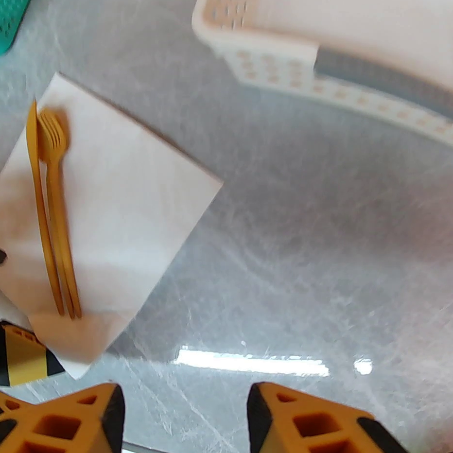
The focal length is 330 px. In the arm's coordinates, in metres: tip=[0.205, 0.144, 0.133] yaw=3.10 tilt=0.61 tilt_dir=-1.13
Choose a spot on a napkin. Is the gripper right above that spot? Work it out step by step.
Napkin: at (126, 211)
Going straight down, the gripper lands at: (241, 307)
Gap right in the picture ≈ -0.085 m
Gap up in the picture ≈ 0.069 m
Picture right, in the arm's axes = (cos(yaw), sin(yaw)) = (cos(3.10), sin(3.10)) = (-0.999, 0.042)
Picture up, in the arm's axes = (-sin(yaw), cos(yaw)) = (-0.042, -0.999)
Move = gap right × picture right + gap up × picture up = -0.085 × (-0.999, 0.042) + 0.069 × (-0.042, -0.999) = (0.082, -0.073) m
Goal = tip + move = (0.205, 0.144) + (0.082, -0.073) = (0.287, 0.071) m
Distance to move = √(0.082² + (-0.073)²) = 0.110 m
Lined up (within 0.02 m)? 0.110 ≥ 0.02, so no
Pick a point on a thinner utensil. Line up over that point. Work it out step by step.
Thinner utensil: at (34, 172)
Going straight down, the gripper lands at: (241, 307)
Gap right in the picture ≈ -0.171 m
Gap up in the picture ≈ 0.105 m
Picture right, in the arm's axes = (cos(yaw), sin(yaw)) = (cos(3.10), sin(3.10)) = (-0.999, 0.042)
Picture up, in the arm's axes = (-sin(yaw), cos(yaw)) = (-0.042, -0.999)
Move = gap right × picture right + gap up × picture up = -0.171 × (-0.999, 0.042) + 0.105 × (-0.042, -0.999) = (0.166, -0.112) m
Goal = tip + move = (0.205, 0.144) + (0.166, -0.112) = (0.371, 0.032) m
Distance to move = √(0.166² + (-0.112)²) = 0.200 m
Lined up before moving (within 0.02 m)? 0.200 ≥ 0.02, so no
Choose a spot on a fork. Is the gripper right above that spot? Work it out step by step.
Fork: at (53, 138)
Going straight down, the gripper lands at: (241, 307)
Gap right in the picture ≈ -0.152 m
Gap up in the picture ≈ 0.133 m
Picture right, in the arm's axes = (cos(yaw), sin(yaw)) = (cos(3.10), sin(3.10)) = (-0.999, 0.042)
Picture up, in the arm's axes = (-sin(yaw), cos(yaw)) = (-0.042, -0.999)
Move = gap right × picture right + gap up × picture up = -0.152 × (-0.999, 0.042) + 0.133 × (-0.042, -0.999) = (0.146, -0.139) m
Goal = tip + move = (0.205, 0.144) + (0.146, -0.139) = (0.351, 0.005) m
Distance to move = √(0.146² + (-0.139)²) = 0.202 m
Lined up (within 0.02 m)? 0.202 ≥ 0.02, so no
